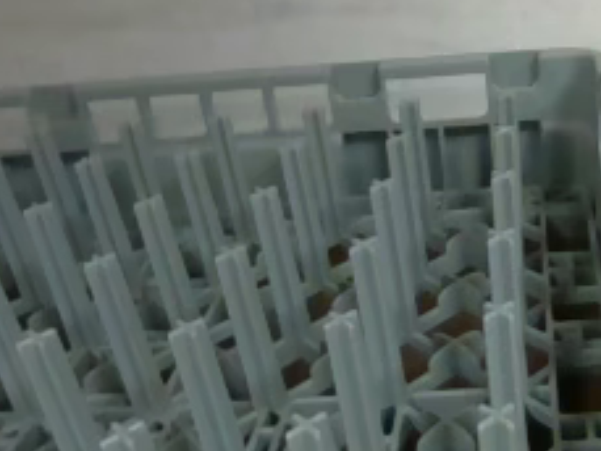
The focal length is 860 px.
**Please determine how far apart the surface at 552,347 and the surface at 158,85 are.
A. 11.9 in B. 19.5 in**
A. 11.9 in

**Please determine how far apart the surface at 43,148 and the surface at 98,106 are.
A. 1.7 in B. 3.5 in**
A. 1.7 in

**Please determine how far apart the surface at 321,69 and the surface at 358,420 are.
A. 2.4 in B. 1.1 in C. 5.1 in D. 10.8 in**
D. 10.8 in

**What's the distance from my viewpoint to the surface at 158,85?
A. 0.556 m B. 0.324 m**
A. 0.556 m

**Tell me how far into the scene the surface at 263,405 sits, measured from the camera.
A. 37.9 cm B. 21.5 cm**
A. 37.9 cm

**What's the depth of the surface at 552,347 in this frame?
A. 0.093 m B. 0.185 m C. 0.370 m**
C. 0.370 m

